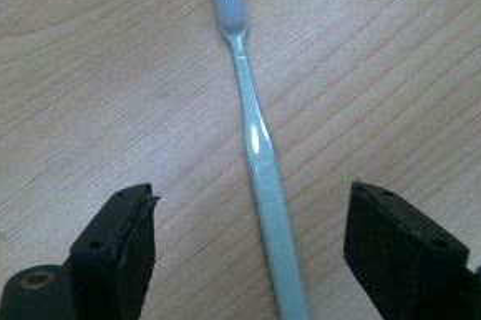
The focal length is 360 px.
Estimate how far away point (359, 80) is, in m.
0.160
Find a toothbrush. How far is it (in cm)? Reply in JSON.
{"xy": [269, 191], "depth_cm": 15.8}
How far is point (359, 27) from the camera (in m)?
0.159
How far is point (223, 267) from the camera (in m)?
0.164
